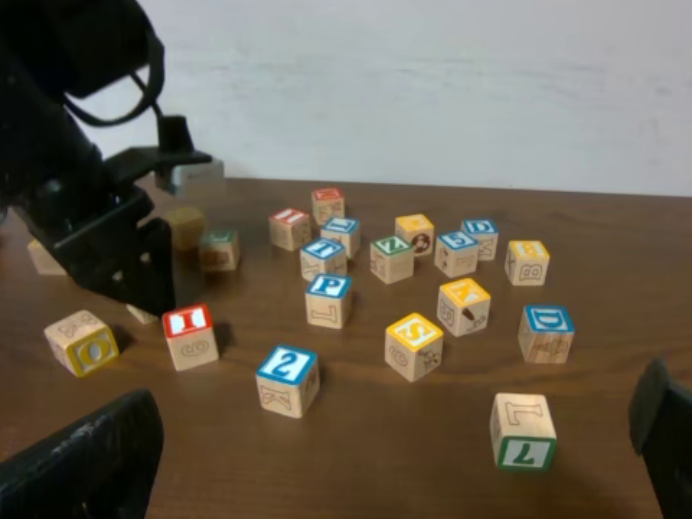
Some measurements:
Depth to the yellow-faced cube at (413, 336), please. Estimated at 31 cm.
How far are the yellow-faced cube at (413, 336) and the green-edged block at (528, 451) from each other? roughly 10 cm
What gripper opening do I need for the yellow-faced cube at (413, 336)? 4 cm or so.
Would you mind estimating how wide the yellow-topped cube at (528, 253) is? I'd estimate 4 cm.
